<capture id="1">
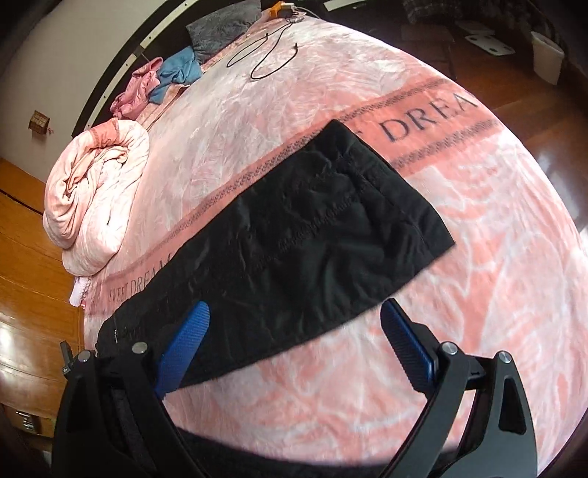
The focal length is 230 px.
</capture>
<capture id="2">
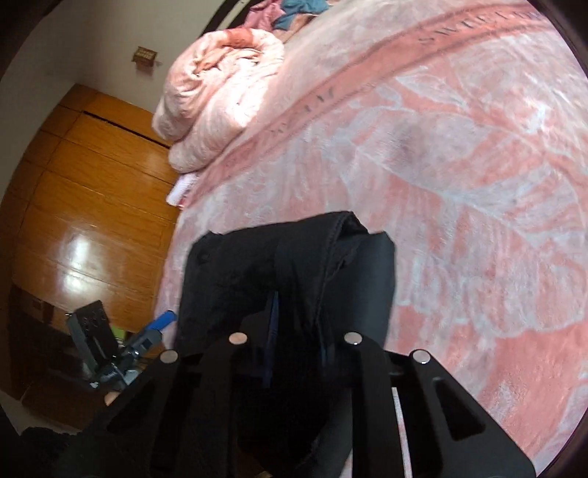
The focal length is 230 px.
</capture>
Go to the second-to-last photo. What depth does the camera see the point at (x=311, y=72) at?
~13.7 inches
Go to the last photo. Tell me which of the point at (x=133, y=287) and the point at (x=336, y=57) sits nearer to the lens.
The point at (x=336, y=57)
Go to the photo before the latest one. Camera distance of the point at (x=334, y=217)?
~8.4 inches
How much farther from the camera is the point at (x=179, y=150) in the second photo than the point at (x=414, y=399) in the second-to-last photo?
28.6 inches
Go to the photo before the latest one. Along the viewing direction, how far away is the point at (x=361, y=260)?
~7.4 inches
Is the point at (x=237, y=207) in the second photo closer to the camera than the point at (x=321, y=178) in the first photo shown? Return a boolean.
False
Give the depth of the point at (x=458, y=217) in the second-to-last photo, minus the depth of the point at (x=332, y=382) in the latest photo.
4.1 inches
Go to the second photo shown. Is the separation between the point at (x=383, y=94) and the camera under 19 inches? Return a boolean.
True
